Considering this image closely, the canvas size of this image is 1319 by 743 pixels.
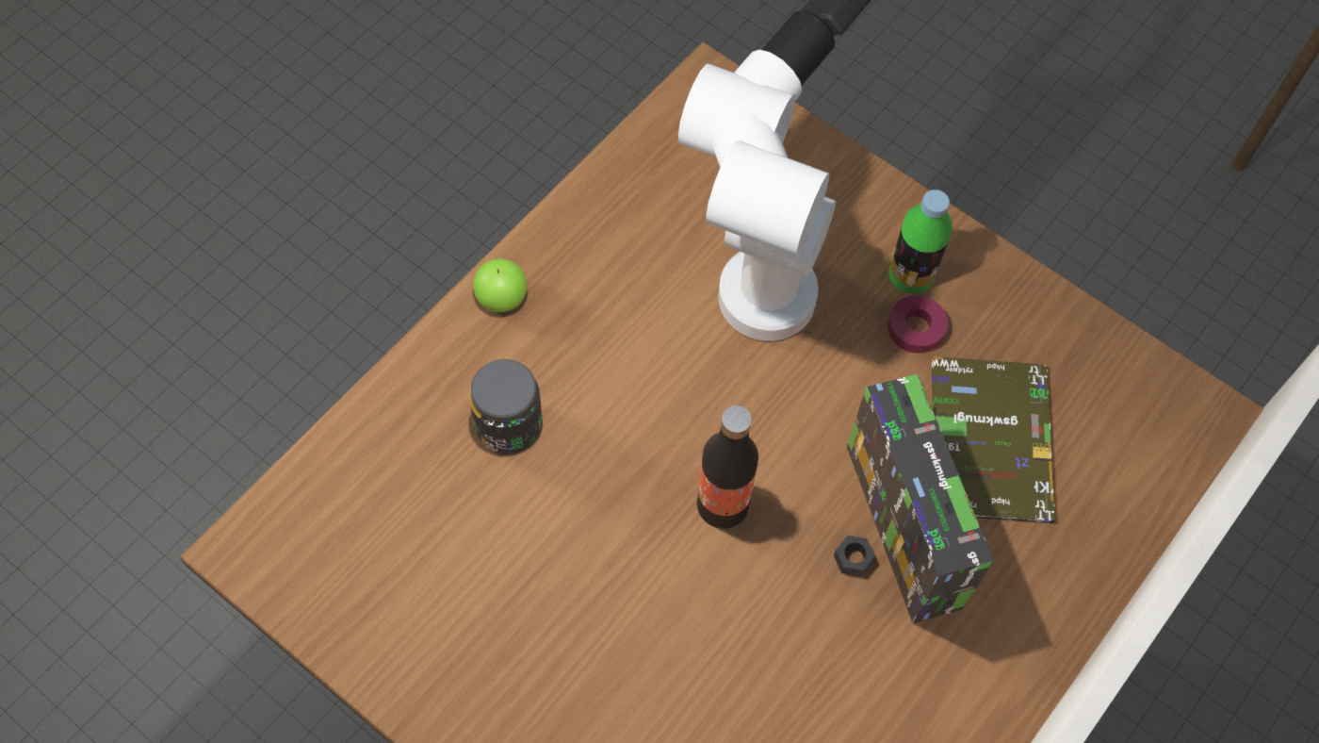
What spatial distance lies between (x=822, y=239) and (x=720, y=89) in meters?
0.230

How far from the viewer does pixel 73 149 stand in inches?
120.61

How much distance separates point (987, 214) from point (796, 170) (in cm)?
159.7

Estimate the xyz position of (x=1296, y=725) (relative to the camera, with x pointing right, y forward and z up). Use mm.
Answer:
(1075, 2598, -597)

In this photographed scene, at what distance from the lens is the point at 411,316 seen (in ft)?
9.552

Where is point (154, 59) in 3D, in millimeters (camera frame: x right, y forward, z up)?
(-1040, 3168, 640)

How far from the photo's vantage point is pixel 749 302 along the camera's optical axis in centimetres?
184.9

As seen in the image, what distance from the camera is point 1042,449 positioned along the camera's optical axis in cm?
180.1

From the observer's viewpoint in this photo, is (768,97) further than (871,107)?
No

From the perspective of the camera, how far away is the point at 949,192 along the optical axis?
3067 millimetres

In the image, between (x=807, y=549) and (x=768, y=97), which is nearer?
(x=768, y=97)

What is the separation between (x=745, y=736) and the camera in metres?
1.649

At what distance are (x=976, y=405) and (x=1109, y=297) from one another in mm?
1257

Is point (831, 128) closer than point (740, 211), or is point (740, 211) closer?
point (740, 211)

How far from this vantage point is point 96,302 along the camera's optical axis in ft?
9.544

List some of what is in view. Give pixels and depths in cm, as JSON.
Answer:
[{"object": "jar", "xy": [506, 406], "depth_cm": 170.9}, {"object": "nut", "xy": [858, 546], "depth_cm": 173.8}]

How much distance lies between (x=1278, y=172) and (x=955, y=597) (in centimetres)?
183.5

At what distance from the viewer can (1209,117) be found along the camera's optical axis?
316.6 cm
